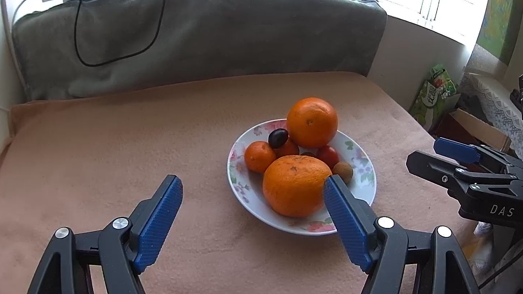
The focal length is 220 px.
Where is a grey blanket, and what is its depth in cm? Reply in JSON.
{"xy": [217, 30], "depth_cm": 35.4}
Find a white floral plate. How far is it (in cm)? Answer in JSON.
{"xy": [246, 182], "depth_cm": 24.1}
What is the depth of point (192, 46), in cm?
35.2
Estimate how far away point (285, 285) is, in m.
0.164
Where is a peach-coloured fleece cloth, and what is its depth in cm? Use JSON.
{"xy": [78, 162], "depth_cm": 24.6}
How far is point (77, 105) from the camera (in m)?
0.335
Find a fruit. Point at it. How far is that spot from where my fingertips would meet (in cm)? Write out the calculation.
Where the fingertips would meet: pixel (252, 176), depth ≈ 13.1 cm
Fruit: pixel (294, 179), depth ≈ 19.2 cm
Ahead = object depth − fingertip depth = 19.2 − 13.1 = 6.1 cm
Right of the fingertips ≈ 3.7 cm
Down from the fingertips ≈ 2.0 cm
Total distance = √(ahead² + right² + down²) = √(6.1² + 3.7² + 2.0²) = 7.4 cm
